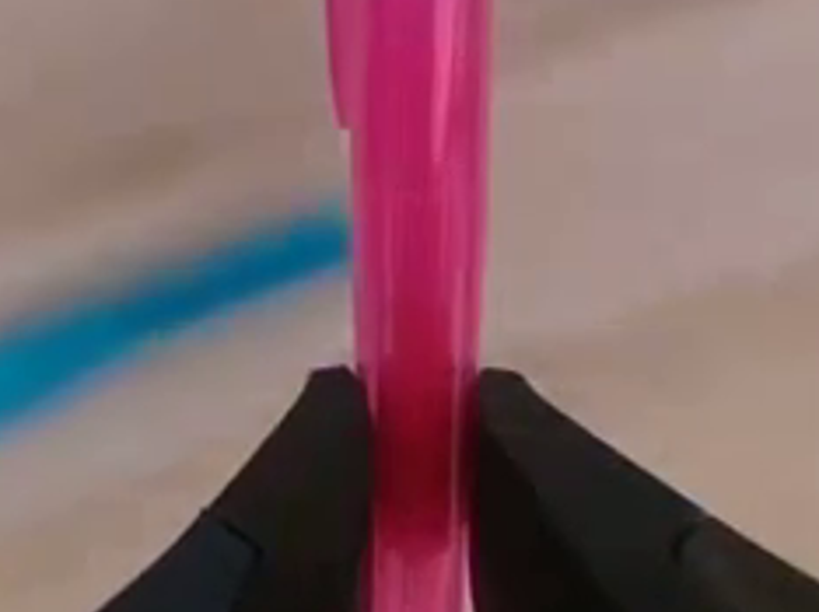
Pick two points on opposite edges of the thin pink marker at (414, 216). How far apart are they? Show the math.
True size ≈ 1.2 cm
Edges: (355, 216), (484, 216)
Size in the image = 484 − 355 = 129 px
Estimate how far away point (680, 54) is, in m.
0.18
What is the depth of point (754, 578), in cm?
6.6
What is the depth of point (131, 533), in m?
0.19
